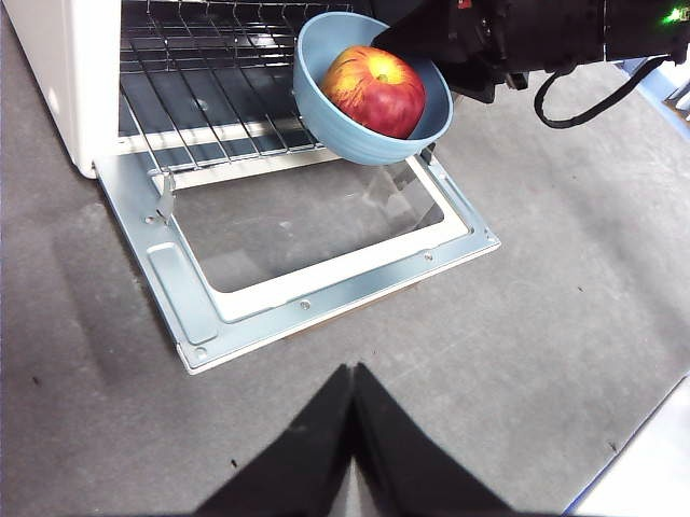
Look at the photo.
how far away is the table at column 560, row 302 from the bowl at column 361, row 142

11.3 inches.

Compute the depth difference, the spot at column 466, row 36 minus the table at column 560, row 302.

-6.4 inches.

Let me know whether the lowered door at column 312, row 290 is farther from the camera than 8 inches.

Yes.

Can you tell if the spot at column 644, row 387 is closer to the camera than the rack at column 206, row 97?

No.

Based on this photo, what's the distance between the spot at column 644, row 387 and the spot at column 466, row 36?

14.7 inches.

